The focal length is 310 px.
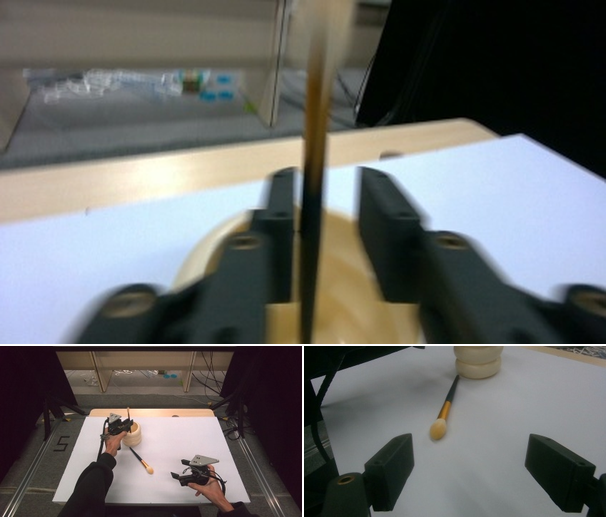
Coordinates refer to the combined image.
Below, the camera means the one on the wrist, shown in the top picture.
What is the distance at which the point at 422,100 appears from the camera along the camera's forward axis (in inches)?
52.27

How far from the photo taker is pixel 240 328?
0.163 feet

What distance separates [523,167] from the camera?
42.0 cm

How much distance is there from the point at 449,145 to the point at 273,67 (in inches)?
49.25

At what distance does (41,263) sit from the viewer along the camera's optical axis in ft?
0.68

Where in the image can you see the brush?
[312, 178]

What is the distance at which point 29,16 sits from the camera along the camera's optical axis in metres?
1.07

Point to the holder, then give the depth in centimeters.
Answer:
(343, 286), 15.8 centimeters

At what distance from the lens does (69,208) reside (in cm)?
27.1

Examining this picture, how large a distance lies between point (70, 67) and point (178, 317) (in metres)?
1.52

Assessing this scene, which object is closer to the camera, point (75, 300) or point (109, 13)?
point (75, 300)

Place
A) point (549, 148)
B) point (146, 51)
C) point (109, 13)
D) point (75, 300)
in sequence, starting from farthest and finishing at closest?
1. point (146, 51)
2. point (109, 13)
3. point (549, 148)
4. point (75, 300)

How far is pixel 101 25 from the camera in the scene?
117.5cm

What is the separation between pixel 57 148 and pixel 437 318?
167.9 cm

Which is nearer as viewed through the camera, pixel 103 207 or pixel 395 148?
pixel 103 207

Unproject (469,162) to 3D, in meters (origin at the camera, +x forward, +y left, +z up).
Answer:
(0.407, -0.220, 0.013)

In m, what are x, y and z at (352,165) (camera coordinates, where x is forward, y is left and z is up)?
(0.390, -0.062, 0.008)

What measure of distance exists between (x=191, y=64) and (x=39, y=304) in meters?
1.39

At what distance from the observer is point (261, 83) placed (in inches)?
68.25
